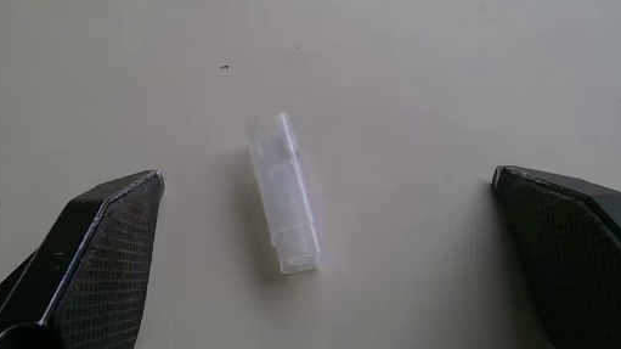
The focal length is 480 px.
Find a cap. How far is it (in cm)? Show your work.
Pixel: (283, 191)
Edge pixels: (266, 122), (301, 272)
Size in pixels = √((301 − 266)² + (272 − 122)²) = 154 px
Actual size ≈ 3.4 cm
Depth = focal length × actual size / size in pixels = 480 × 3.4 / 154 = 10.6 cm
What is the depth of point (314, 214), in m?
0.102
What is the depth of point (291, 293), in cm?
9.5
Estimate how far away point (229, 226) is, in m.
0.102
